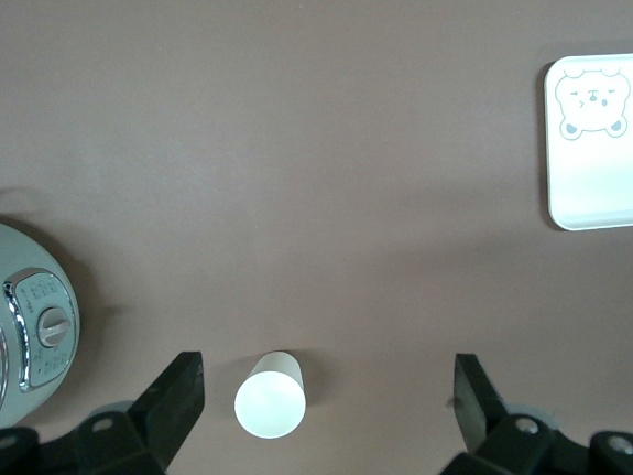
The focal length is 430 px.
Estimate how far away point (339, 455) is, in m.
0.560
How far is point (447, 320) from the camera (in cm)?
55.8
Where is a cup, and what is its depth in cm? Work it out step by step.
Pixel: (270, 400)
Edge pixels: (248, 378), (302, 417)
Span in pixels = √((302 − 248)² + (417 − 378)²) = 67 px
True span ≈ 7.3 cm
Depth = focal length × true span / span in pixels = 430 × 7.3 / 67 = 46.9 cm
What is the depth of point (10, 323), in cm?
39.5
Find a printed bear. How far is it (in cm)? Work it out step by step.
Pixel: (592, 97)
Edge pixels: (592, 70), (595, 131)
Span in pixels = √((595 − 592)² + (131 − 70)²) = 61 px
True span ≈ 7.8 cm
Depth = focal length × true span / span in pixels = 430 × 7.8 / 61 = 55.0 cm
